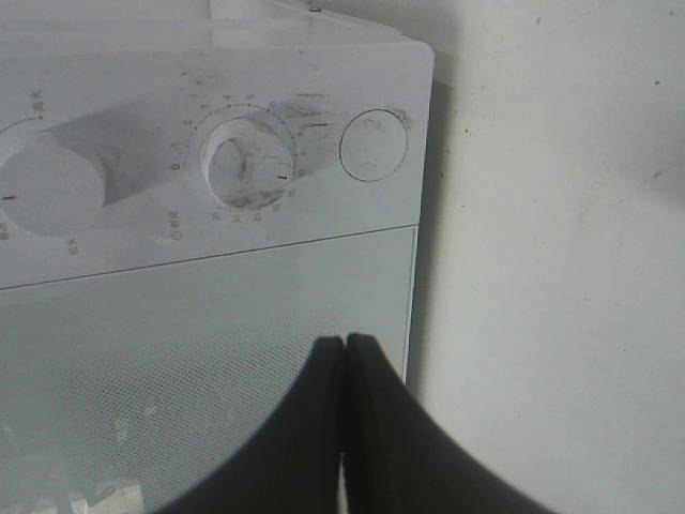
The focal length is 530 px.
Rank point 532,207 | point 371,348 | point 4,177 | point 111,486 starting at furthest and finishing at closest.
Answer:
point 111,486, point 532,207, point 4,177, point 371,348

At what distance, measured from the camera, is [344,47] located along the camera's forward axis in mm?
237

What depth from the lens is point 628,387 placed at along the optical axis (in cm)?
18.9

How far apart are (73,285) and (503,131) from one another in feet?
0.664

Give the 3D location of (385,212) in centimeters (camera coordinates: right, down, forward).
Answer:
(2.3, -1.2, 27.9)

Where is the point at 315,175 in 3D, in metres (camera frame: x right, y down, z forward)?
(-0.013, -0.029, 0.255)

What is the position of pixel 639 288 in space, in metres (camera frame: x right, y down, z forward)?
(0.099, 0.018, 0.180)

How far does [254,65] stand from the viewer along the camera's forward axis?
0.224 meters

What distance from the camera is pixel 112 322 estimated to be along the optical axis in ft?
0.829

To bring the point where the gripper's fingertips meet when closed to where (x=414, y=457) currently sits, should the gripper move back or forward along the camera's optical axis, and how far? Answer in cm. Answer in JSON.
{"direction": "back", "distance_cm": 4.8}

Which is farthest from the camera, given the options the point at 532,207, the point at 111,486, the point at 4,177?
the point at 111,486

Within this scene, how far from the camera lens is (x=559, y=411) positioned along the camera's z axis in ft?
0.744

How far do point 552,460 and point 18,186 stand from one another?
0.244 metres

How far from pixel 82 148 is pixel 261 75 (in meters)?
0.077

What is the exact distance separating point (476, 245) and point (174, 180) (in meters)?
0.148

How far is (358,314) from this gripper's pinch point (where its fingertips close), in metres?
0.185

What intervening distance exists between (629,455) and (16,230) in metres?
0.251

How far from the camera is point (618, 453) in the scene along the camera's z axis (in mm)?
198

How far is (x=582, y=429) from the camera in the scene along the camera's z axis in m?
0.215

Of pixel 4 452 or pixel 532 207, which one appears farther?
pixel 4 452

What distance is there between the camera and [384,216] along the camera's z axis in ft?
0.919

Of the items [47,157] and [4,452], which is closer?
[47,157]

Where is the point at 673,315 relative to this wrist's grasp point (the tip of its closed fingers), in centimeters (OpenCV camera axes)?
(10.4, -0.6, 4.9)

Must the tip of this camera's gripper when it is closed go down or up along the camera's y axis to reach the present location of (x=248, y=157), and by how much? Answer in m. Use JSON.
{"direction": "up", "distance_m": 0.064}

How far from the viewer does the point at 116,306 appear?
25.0cm

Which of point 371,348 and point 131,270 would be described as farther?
point 131,270

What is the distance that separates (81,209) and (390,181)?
14.1cm
